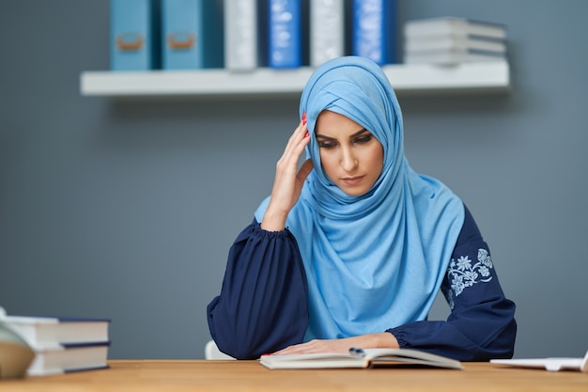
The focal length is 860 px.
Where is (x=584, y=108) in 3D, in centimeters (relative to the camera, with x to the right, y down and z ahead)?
(104, -31, 308)

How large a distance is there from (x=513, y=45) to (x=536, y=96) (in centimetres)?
20

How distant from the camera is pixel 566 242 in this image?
121 inches

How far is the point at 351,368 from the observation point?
1.31 metres

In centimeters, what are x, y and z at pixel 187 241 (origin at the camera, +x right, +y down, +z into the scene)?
(-41, 17, 330)

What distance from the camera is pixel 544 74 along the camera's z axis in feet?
10.2

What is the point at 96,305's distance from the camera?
334 centimetres

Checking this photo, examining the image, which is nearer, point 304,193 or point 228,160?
point 304,193

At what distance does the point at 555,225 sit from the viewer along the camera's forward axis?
3.09 m

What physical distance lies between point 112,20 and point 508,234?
162cm

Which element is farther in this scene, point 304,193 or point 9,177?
point 9,177

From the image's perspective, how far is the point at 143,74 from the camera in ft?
10.0

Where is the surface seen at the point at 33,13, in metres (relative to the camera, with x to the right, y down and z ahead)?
(-1.03, -0.72, 3.41)

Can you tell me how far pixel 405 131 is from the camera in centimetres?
318

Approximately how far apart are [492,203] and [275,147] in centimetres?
83

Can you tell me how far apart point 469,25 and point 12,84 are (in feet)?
5.84

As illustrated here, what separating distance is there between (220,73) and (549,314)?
1452 mm

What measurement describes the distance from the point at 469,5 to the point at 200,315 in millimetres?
1522

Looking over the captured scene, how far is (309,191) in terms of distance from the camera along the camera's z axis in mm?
2102

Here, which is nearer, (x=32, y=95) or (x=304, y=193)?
(x=304, y=193)

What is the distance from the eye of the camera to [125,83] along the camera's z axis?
3074 millimetres
